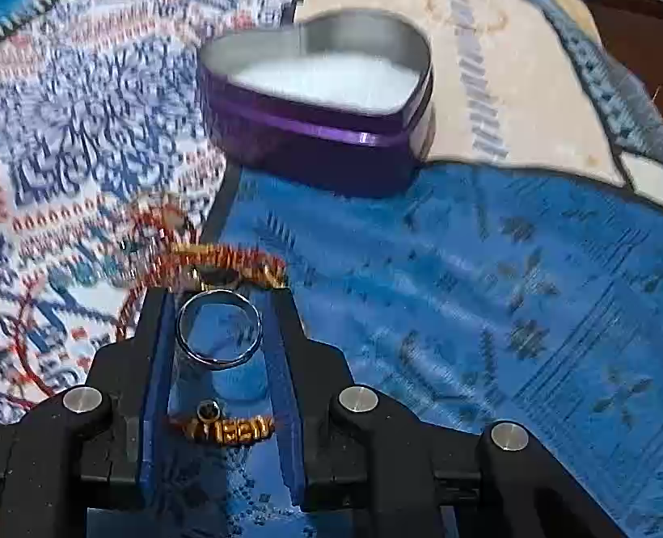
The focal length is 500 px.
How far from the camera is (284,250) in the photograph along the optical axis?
166 mm

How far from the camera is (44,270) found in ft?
0.508

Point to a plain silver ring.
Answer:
(221, 327)

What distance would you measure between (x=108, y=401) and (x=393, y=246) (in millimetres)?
108

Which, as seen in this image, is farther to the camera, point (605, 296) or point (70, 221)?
point (70, 221)

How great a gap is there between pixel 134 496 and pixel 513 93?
22.7cm

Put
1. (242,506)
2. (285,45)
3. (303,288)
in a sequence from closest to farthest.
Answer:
(242,506)
(303,288)
(285,45)

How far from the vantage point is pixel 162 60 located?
0.751ft

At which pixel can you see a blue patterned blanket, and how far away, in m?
(509, 295), 0.147 m

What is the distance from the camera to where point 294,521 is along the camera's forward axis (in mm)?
115

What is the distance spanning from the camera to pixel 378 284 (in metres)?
0.156

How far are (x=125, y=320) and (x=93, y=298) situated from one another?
1.5cm

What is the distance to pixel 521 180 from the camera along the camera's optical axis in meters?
0.177

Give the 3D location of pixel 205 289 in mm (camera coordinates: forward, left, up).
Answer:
(155, 39, -7)

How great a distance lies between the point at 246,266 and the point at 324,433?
8.4 cm

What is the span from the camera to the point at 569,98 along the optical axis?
0.729ft

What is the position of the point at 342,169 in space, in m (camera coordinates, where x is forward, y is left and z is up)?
(0.168, -0.004, 0.033)

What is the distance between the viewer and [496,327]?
144 mm

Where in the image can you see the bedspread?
[442,321]

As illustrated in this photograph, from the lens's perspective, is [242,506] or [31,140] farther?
[31,140]
